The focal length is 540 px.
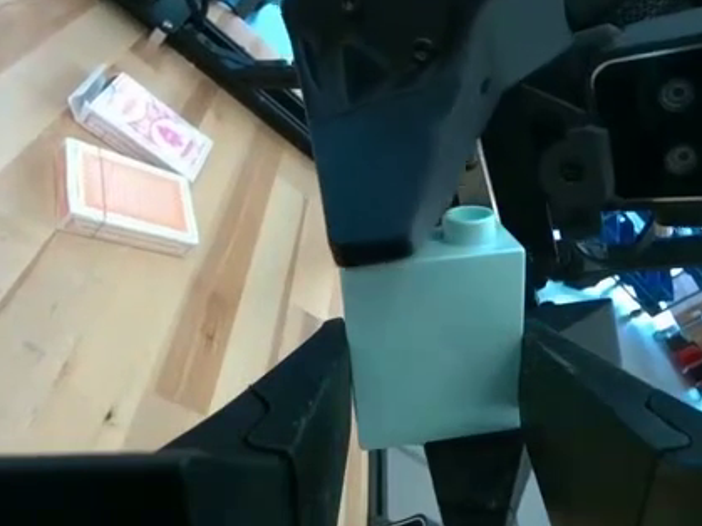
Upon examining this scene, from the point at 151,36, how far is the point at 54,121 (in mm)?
190

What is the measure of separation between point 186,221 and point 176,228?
0.015m

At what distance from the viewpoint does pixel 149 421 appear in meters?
0.327

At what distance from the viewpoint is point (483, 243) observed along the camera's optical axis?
0.325ft

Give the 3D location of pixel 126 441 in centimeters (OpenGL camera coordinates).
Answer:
(-12.4, -9.9, -31.1)

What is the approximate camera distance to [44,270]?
0.334 metres

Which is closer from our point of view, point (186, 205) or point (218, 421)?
point (218, 421)

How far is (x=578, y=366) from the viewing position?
0.263 feet

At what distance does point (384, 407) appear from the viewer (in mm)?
107

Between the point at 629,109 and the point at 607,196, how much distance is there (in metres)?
0.025

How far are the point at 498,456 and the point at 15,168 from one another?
1.195ft

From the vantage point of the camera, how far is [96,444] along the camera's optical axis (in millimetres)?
298

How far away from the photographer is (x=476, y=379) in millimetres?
104

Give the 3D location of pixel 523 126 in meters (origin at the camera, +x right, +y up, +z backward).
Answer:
(0.048, 0.038, -0.147)

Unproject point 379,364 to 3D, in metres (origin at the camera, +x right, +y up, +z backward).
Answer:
(0.006, -0.019, -0.103)

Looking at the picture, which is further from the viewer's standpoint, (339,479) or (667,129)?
(667,129)

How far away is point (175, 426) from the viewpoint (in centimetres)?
33.6

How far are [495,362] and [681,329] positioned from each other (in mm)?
5385

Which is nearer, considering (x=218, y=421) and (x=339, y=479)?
(x=218, y=421)

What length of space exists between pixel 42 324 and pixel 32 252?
0.049 metres

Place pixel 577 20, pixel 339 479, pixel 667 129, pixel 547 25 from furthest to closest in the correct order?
pixel 577 20 > pixel 667 129 > pixel 547 25 > pixel 339 479

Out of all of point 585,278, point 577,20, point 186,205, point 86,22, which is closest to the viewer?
point 577,20

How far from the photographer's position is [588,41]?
0.144 meters
